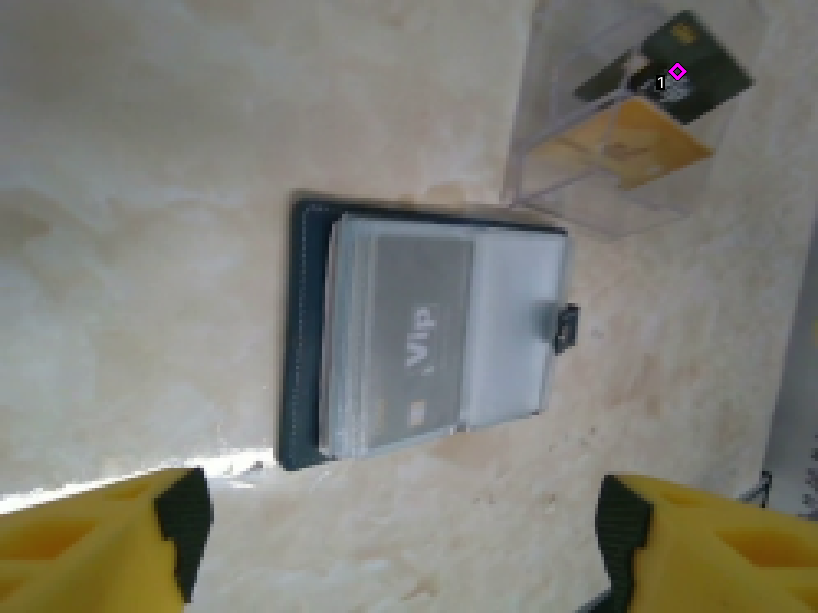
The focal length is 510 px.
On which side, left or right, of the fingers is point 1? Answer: right
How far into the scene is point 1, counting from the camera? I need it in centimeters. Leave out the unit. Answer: 23.0
